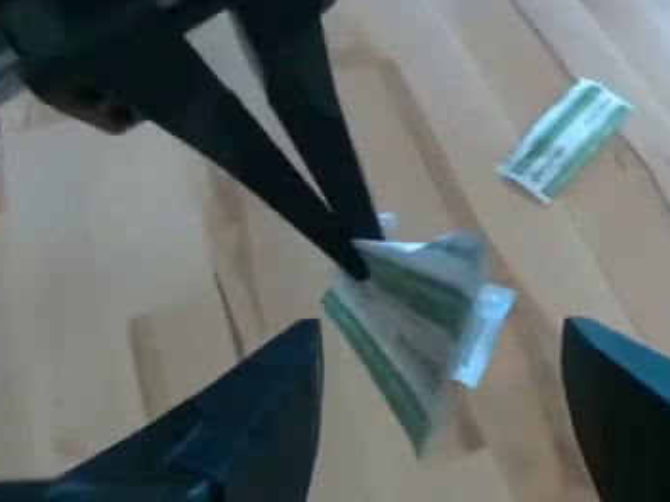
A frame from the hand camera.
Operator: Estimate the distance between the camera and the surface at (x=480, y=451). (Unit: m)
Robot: 0.258 m.
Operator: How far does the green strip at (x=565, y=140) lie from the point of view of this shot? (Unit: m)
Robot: 0.329 m.
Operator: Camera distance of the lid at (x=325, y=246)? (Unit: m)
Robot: Lid not visible.
